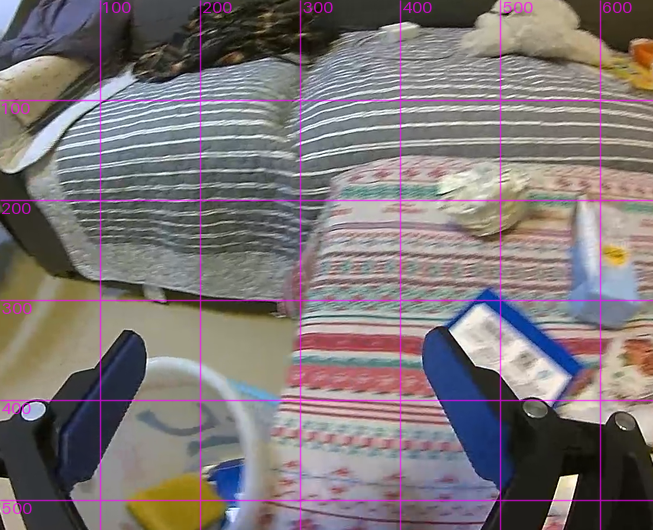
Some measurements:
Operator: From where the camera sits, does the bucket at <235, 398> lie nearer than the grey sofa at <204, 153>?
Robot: Yes.
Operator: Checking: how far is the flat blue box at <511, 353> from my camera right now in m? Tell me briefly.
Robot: Close to 0.19 m.
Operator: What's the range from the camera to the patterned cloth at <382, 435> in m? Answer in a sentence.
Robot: The camera is 0.19 m from the patterned cloth at <382, 435>.
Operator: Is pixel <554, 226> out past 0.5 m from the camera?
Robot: No.
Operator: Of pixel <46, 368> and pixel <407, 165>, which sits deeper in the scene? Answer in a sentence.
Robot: Pixel <46, 368> is farther.
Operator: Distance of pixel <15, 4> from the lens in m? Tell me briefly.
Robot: Maybe 0.81 m.
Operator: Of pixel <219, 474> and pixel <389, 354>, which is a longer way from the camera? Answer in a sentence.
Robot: Pixel <219, 474>, it's more distant.
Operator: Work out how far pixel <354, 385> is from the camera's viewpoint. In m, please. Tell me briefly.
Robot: Close to 0.22 m.
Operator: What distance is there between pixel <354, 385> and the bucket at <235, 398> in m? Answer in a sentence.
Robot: I get 0.07 m.
